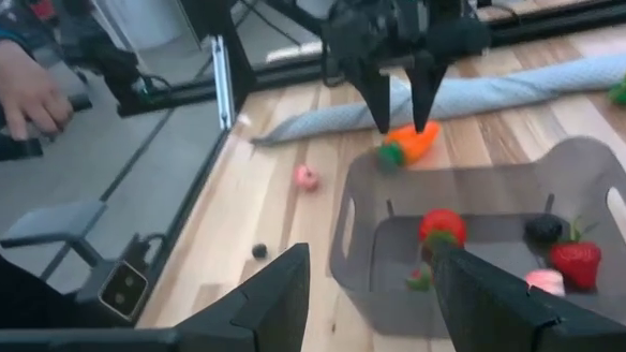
Question: Which half of a mirrored copy of this photo contains the carrot seen at (411, 144), left or right?
Options: left | right
Answer: left

Question: If you read the image row by row starting at the bottom edge, which of the carrot seen at (411, 144) or the tupperware seen at (478, 232) comes up first?
Options: the tupperware | the carrot
Answer: the tupperware

Question: If the arm reached for the image centre instead of the carrot seen at (411, 144), which way would it be off from the carrot seen at (411, 144), left or right?
Options: right | left
Answer: left

